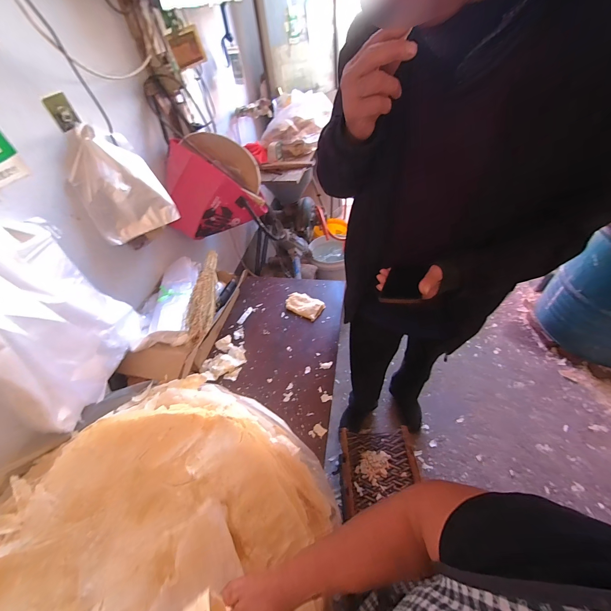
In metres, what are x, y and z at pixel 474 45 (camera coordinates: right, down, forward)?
(0.234, -0.360, 0.392)

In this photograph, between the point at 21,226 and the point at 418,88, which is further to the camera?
the point at 21,226

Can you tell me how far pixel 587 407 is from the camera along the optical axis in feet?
4.35

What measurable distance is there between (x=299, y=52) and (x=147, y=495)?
2255mm

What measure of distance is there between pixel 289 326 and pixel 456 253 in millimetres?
492

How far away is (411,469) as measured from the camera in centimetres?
98.9

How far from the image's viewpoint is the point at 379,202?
607 millimetres

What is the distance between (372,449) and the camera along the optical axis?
1.03 metres

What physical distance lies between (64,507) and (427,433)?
51.86 inches

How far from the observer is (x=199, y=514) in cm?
44.5

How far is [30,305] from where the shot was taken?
0.50 metres

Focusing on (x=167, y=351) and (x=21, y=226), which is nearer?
(x=21, y=226)

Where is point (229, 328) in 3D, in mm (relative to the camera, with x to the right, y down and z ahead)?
(-238, 72, 888)

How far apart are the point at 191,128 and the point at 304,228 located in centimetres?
73.7

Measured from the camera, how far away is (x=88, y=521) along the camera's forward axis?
50.4 centimetres

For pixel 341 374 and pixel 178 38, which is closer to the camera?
pixel 178 38

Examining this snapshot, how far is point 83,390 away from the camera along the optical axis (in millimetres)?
599

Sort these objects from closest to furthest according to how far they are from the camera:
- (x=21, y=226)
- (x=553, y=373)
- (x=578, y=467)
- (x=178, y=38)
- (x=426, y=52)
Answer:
(x=426, y=52) → (x=21, y=226) → (x=178, y=38) → (x=578, y=467) → (x=553, y=373)

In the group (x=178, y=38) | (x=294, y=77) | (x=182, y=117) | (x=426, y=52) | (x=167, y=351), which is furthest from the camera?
(x=294, y=77)

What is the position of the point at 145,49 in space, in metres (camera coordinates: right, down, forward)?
(-0.473, -0.758, 0.838)

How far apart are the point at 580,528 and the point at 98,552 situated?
670 millimetres

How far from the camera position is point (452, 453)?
126.8 centimetres

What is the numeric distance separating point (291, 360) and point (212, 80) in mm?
1290
